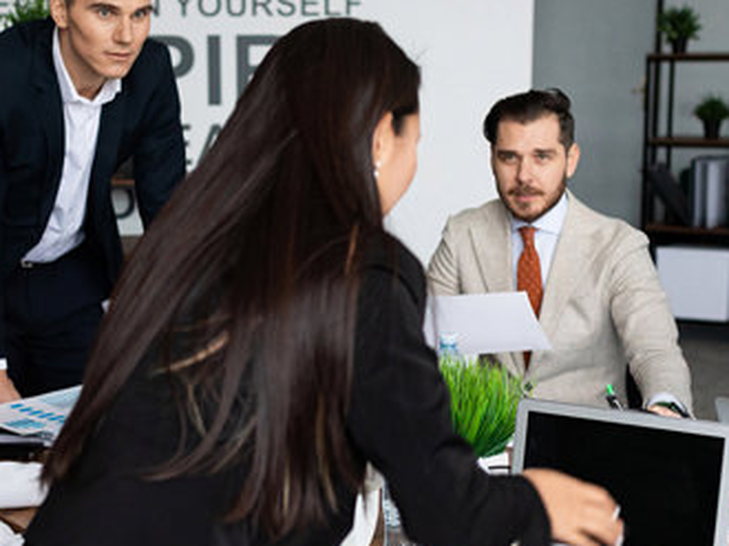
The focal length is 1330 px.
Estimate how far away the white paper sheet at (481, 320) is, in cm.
251.2
